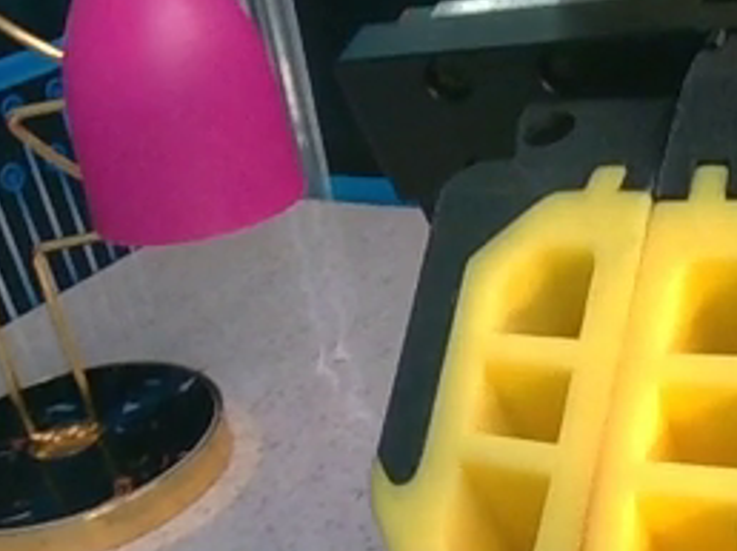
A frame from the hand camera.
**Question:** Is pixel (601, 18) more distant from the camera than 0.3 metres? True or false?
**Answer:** false

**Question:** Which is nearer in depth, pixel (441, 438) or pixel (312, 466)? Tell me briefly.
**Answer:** In the depth comparison of pixel (441, 438) and pixel (312, 466), the closer one is pixel (441, 438).

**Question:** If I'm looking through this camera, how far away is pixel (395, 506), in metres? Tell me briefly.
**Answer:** The distance from the camera to pixel (395, 506) is 0.111 metres.

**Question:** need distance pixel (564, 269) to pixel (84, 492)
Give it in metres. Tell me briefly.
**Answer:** The vector from pixel (564, 269) to pixel (84, 492) has a length of 0.431 metres.

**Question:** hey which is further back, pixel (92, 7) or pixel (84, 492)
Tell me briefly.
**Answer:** Between pixel (92, 7) and pixel (84, 492), the greater distance from the camera belongs to pixel (84, 492).

